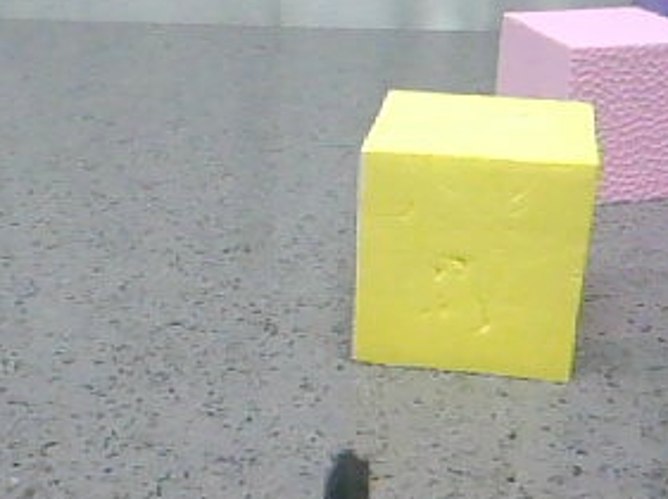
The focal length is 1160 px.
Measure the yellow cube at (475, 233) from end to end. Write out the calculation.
Real size ≈ 8.1 cm
Edges: (466, 368), (485, 96)
Size in pixels = √((485 - 466)² + (368 - 96)²) = 273 px
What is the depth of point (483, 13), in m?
0.726
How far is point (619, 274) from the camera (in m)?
0.385
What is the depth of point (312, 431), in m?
0.293
